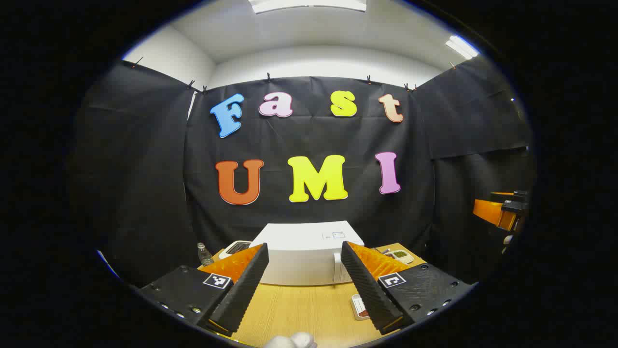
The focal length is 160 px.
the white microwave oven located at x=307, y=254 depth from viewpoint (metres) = 0.437
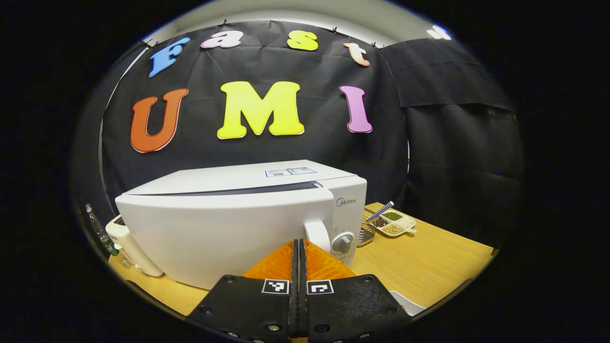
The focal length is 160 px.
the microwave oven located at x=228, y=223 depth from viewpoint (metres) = 0.129
